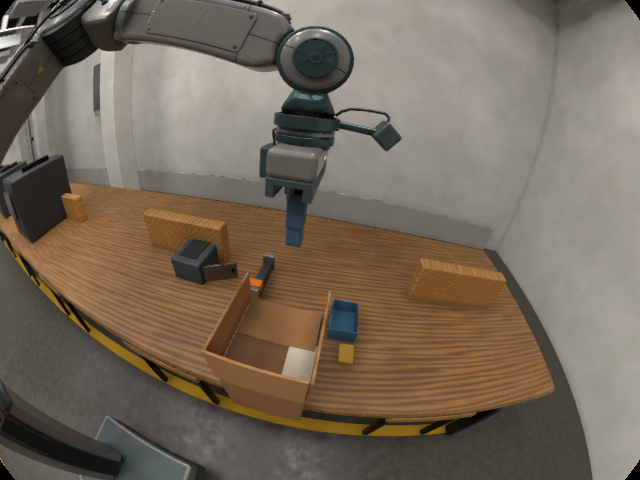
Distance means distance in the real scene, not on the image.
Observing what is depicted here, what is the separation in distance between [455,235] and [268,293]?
9.405 feet

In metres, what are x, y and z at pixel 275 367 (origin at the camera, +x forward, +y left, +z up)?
(0.409, 0.088, -0.251)

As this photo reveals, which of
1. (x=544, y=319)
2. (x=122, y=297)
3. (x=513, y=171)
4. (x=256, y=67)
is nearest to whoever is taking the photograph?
(x=256, y=67)

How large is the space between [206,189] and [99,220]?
2035 mm

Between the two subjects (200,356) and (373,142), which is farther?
(373,142)

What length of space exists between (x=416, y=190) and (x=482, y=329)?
219.3 cm

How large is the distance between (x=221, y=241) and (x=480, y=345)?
1100mm

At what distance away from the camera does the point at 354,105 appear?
88.45 inches

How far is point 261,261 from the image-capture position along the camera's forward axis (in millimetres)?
978

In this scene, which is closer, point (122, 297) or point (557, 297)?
point (122, 297)

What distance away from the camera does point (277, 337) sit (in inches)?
18.25

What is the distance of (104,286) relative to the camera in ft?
2.20

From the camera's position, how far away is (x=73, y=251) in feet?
2.51

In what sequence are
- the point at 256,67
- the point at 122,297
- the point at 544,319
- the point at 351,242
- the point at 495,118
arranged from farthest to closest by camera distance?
the point at 495,118
the point at 544,319
the point at 351,242
the point at 122,297
the point at 256,67

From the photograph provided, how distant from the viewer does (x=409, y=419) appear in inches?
26.72

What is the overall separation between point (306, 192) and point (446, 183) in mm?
2891

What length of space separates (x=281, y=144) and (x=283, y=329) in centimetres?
39.9

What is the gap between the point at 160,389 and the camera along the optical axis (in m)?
0.96

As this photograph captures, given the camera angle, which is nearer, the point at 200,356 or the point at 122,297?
the point at 200,356

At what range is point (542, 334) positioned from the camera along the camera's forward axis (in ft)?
5.09

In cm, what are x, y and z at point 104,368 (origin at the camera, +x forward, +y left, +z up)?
(90.6, 142.8, -85.1)

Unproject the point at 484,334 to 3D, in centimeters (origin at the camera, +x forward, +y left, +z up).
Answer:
(74.5, -67.9, -39.0)

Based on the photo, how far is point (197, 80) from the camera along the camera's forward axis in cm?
220.3
